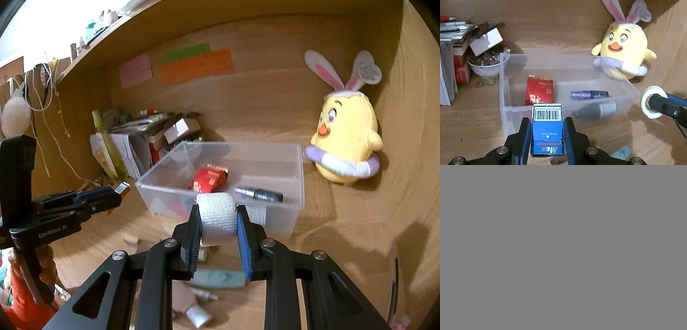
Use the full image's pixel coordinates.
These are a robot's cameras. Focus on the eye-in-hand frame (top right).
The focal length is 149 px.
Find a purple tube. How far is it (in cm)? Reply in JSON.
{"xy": [589, 94], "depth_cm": 30.9}
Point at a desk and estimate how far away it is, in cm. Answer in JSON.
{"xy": [451, 134], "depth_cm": 20.8}
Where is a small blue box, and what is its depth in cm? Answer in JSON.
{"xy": [547, 131], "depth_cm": 11.9}
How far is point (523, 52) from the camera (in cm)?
42.2
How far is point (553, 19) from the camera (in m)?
0.391
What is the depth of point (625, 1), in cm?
40.2
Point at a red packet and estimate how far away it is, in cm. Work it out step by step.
Position in the image: (539, 90)
Endpoints: (526, 90), (553, 89)
Size in pixels = √((553 - 526)² + (90 - 89)²) = 27 px
Physical size ≈ 5.6 cm
Depth = focal length · physical size / size in pixels = 149 · 5.6 / 27 = 30.9 cm
